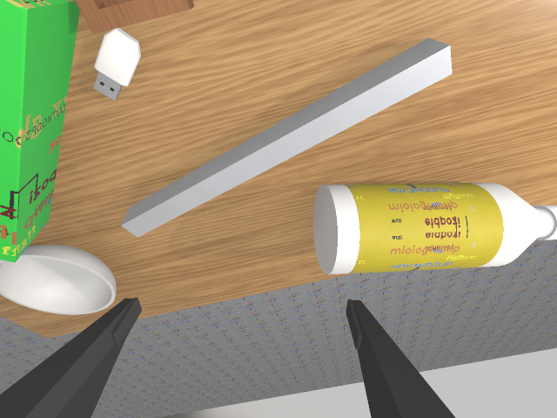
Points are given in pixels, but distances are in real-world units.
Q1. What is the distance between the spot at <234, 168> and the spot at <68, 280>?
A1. ~228 mm.

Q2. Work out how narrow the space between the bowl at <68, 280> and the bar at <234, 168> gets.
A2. ~54 mm.

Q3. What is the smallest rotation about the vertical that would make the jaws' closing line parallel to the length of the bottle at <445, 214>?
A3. ~3 degrees.

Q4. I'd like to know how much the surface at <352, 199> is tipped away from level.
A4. ~81 degrees.

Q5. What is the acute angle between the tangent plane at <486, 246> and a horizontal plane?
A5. ~19 degrees.

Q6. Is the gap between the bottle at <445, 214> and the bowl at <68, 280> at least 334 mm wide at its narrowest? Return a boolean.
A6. False

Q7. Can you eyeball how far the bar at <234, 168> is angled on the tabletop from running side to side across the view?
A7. ~29 degrees.

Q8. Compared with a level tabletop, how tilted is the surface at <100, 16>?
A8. ~0 degrees.

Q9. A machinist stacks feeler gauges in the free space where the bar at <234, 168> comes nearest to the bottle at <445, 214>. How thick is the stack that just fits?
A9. ~35 mm.

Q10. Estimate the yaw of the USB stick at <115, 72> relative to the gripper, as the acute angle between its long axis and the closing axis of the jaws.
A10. ~51 degrees.

